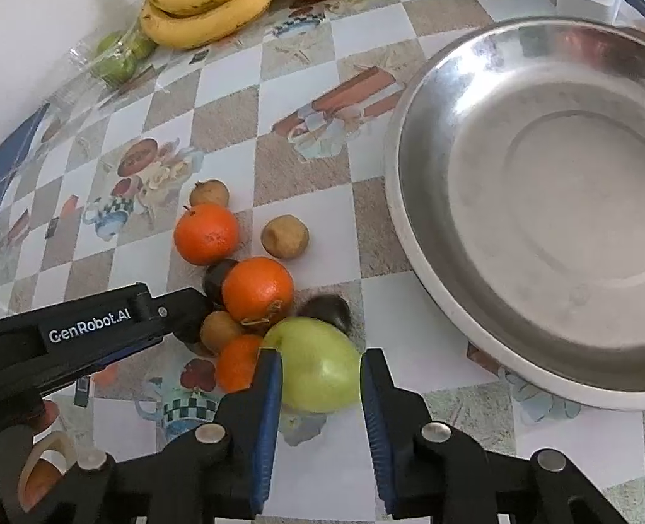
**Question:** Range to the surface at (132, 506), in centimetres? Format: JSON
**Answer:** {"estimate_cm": 6.1}

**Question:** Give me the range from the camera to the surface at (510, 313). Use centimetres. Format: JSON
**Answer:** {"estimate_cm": 16.5}

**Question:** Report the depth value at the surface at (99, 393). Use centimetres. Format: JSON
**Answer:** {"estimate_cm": 23.5}

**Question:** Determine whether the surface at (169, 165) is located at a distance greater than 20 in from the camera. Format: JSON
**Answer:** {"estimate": false}

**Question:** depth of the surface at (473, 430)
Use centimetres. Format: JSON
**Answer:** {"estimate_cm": 15.4}

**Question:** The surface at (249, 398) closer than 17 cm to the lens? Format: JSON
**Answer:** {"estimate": true}

